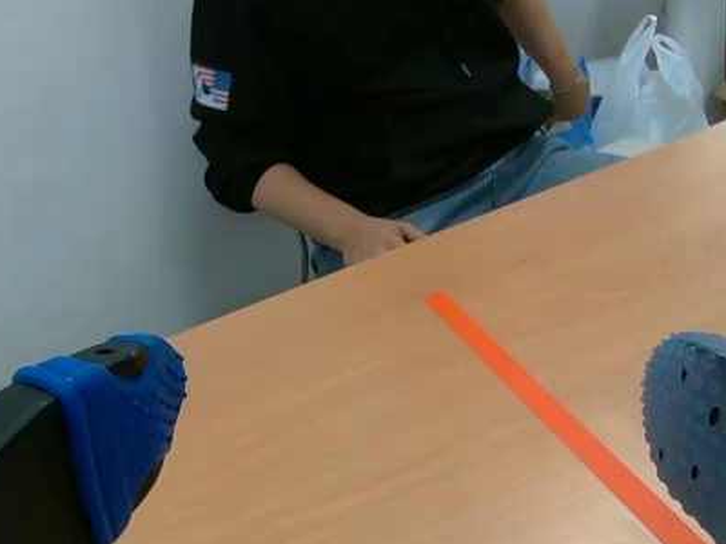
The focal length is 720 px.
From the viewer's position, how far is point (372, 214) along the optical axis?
101.9 cm

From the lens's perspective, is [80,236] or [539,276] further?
[80,236]

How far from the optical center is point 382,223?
926 millimetres

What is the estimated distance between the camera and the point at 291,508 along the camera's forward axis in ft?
1.459

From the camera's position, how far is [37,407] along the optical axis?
8.9 centimetres

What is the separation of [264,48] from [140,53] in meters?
0.168

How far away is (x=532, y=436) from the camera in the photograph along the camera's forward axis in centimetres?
46.1

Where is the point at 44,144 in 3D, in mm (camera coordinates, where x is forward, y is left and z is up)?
(888, 393, 157)

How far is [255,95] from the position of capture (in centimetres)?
95.6

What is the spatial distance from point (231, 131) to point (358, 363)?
530 millimetres

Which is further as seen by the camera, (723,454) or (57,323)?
(57,323)

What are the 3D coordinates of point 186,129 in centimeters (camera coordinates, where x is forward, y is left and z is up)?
(103.9, 25.4, 20.3)

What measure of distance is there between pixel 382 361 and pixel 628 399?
0.600ft

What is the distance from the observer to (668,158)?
0.744 m

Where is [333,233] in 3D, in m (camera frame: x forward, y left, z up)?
(0.941, 0.039, 0.050)

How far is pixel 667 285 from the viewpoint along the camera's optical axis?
56.7cm

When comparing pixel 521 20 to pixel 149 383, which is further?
pixel 521 20

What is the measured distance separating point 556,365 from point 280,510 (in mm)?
221

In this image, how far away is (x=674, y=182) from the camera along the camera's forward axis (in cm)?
69.9

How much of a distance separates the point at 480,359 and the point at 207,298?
2.264 ft

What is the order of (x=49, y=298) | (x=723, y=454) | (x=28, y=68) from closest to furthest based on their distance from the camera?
(x=723, y=454) → (x=28, y=68) → (x=49, y=298)

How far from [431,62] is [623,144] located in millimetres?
1114

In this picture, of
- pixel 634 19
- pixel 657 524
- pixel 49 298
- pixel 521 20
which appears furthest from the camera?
pixel 634 19
